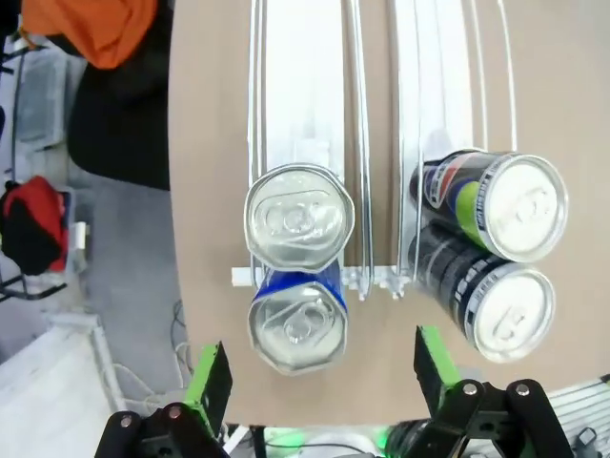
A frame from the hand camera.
- width (the soda can at (299,207)): 5.0 centimeters
- camera depth of the blue can at (297,317): 16.3 centimeters
- Euclidean distance the soda can at (299,207) to the blue can at (297,317): 5.2 centimeters
